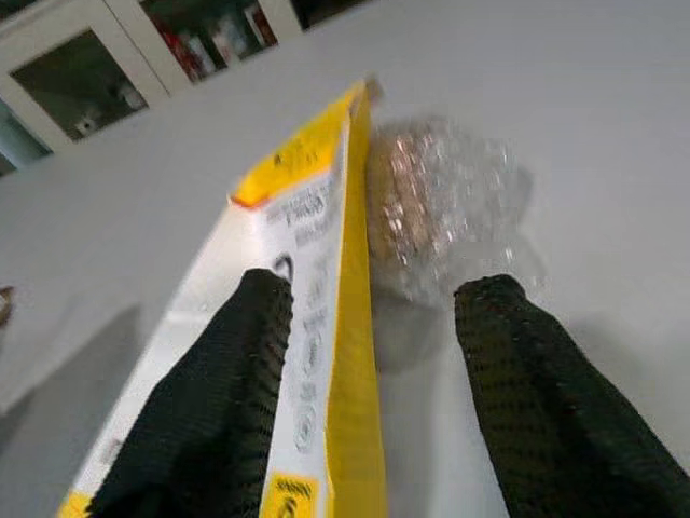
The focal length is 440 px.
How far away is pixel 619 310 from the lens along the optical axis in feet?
0.503

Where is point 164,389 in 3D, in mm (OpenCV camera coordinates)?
(-26, 20, 64)

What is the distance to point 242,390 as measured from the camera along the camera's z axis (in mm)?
64

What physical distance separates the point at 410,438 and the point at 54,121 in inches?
49.42

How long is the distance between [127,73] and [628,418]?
3.836ft

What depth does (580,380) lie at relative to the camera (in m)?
0.065

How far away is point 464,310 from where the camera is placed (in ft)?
0.311

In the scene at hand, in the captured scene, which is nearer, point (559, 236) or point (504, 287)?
point (504, 287)

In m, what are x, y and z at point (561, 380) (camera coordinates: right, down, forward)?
(0.032, 0.019, 0.065)

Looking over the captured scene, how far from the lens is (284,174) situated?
21.4 cm

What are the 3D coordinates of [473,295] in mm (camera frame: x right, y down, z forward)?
(27, 9, 91)

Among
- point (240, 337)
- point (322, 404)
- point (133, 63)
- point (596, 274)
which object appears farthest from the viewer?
point (133, 63)

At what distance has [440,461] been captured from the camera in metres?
0.138

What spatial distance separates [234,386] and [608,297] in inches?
5.76

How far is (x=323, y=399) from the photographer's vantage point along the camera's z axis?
120 millimetres

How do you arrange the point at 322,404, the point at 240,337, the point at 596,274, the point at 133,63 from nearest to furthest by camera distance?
the point at 240,337, the point at 322,404, the point at 596,274, the point at 133,63

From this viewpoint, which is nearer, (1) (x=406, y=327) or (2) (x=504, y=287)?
(2) (x=504, y=287)

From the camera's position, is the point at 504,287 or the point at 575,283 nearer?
the point at 504,287

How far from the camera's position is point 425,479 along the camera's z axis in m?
0.136

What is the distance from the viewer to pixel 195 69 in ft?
3.426

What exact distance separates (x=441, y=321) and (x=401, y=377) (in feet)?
0.088

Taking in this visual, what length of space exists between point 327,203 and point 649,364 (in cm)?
12.1

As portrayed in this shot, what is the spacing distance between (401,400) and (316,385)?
0.043 metres
